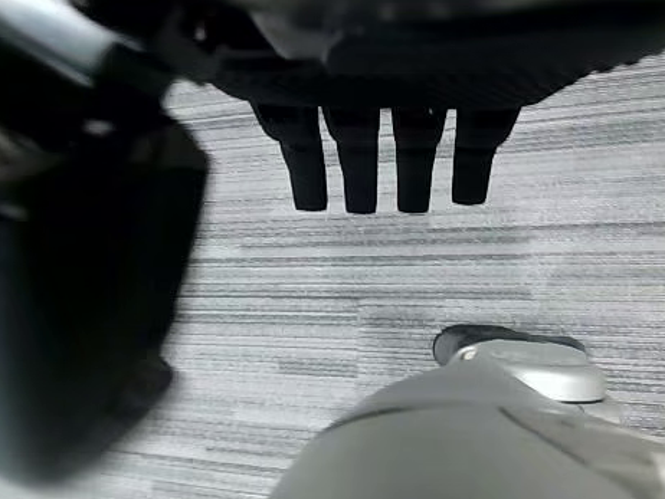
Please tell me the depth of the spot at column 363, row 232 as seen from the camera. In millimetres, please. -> Around 674 mm.
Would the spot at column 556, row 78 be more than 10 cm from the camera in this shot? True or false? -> False.
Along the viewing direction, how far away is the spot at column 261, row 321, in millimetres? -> Somewhere near 731 mm.
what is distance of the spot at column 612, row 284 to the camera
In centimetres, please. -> I'd say 54 cm.
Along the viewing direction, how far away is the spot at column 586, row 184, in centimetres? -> 56 cm or so.
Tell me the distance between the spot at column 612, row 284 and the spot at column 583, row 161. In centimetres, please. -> Straight line: 17 cm.
